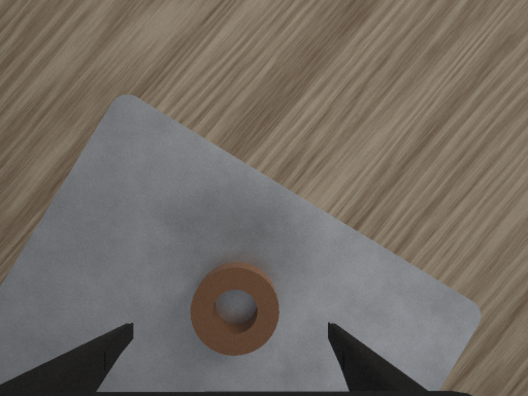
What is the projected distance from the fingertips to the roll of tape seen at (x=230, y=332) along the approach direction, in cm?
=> 8 cm.
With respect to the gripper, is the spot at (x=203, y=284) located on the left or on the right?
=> Left.
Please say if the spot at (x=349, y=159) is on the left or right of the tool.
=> Right.
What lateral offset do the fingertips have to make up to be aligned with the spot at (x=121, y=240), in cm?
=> 9 cm to the left.
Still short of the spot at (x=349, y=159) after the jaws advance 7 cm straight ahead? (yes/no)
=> Yes.
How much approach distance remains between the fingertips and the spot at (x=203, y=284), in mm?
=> 80 mm.
